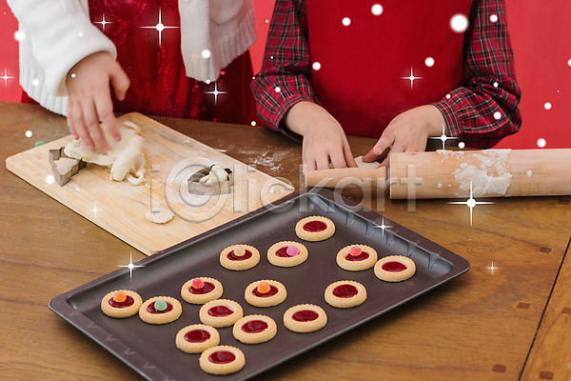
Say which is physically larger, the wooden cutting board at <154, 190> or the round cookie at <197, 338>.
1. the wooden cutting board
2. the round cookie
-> 1. the wooden cutting board
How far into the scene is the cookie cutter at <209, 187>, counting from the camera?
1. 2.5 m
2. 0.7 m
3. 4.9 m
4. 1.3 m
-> 4. 1.3 m
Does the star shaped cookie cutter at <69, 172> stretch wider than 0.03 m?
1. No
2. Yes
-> 2. Yes
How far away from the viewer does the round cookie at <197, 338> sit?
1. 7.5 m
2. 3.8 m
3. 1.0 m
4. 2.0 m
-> 3. 1.0 m
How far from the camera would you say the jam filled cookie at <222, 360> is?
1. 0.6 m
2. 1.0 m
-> 2. 1.0 m
